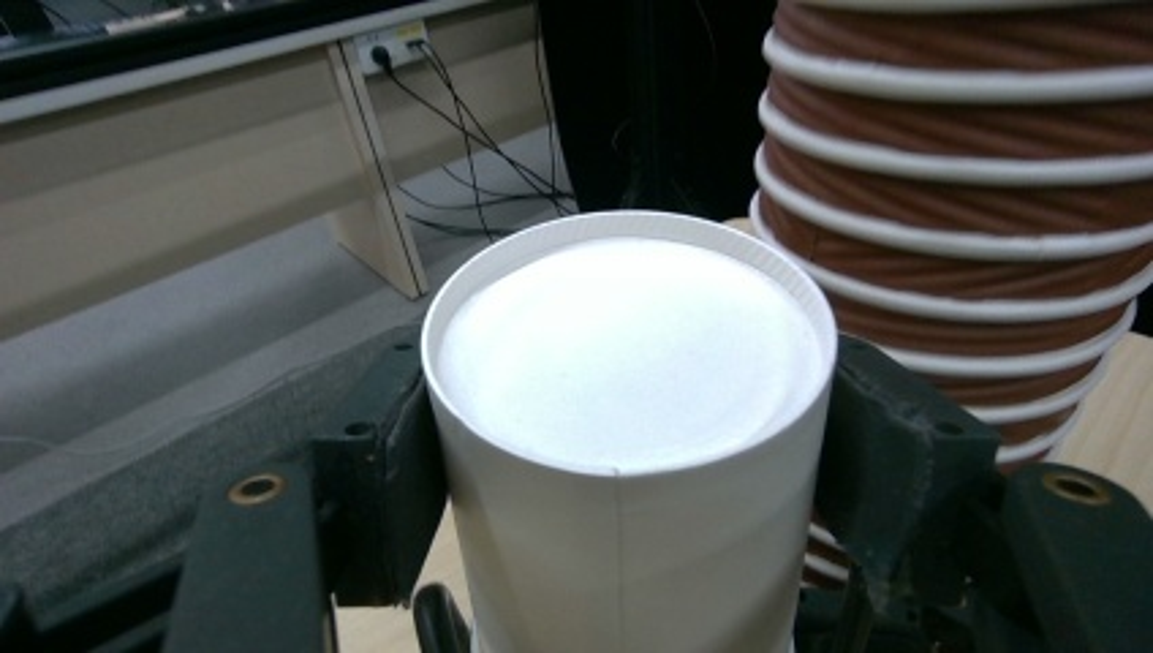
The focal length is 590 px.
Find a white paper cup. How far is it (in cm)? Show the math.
Position in the image: (629, 341)
Opposite edges: (441, 432), (822, 432)
Size in the image = 822 - 441 = 381 px
True size ≈ 5.0 cm
Depth = focal length * true size / size in the image = 590 * 5.0 / 381 = 7.7 cm
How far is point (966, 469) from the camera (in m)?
0.070
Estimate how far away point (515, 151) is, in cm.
182.7
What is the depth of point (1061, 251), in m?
0.105
